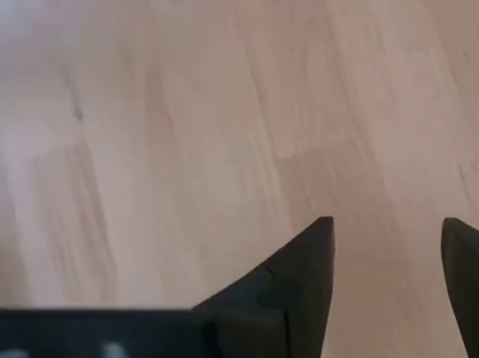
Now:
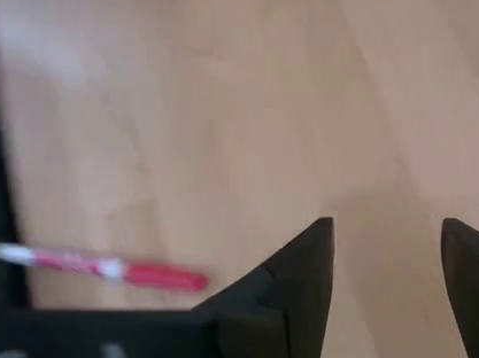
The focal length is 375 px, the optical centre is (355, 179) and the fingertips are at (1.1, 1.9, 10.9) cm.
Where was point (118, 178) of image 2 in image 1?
[49, 125]
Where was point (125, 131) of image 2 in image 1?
[60, 75]
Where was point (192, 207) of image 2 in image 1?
[131, 161]
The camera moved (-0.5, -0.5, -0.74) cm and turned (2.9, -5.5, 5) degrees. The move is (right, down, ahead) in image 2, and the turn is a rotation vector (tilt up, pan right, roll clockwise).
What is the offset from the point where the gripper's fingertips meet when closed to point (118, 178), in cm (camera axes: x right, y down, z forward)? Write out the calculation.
Same point in image 1: (49, 125)
Lens distortion: small, but there's too little parallax to triangulate reliably
Depth: about 22.5 cm
Right of the camera: about -14.4 cm
Down from the camera: about 0.0 cm
Offset = (right, down, depth) - fingertips = (-14.4, 0.0, 22.5) - (1.1, 1.9, 10.9) = (-15.5, -1.9, 11.6) cm
Between the fingers? no
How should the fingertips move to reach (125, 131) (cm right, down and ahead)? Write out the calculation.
Same point in image 1: (60, 75)
Lens distortion: small, but there's too little parallax to triangulate reliably
Depth: about 22.9 cm
Right of the camera: about -14.2 cm
Down from the camera: about -2.9 cm
Offset = (right, down, depth) - fingertips = (-14.2, -2.9, 22.9) - (1.1, 1.9, 10.9) = (-15.3, -4.8, 12.0) cm
Between the fingers? no
